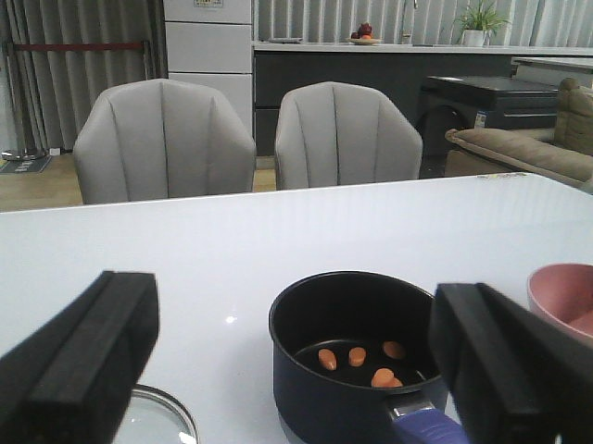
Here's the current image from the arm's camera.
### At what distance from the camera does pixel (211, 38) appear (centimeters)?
about 275.7 centimeters

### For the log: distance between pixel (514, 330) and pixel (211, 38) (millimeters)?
about 2912 millimeters

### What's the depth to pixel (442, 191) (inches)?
about 38.5 inches

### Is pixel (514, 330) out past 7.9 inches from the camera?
no

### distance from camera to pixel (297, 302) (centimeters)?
about 46.9 centimeters

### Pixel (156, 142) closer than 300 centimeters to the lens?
yes

